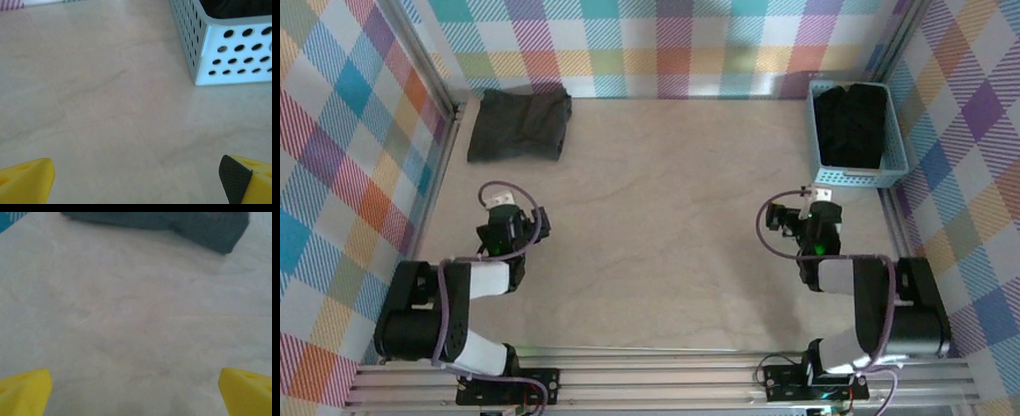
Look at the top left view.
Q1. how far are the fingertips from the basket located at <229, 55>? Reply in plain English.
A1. Straight-line range from the fingertips to the basket located at <229, 55>: 13.1 cm.

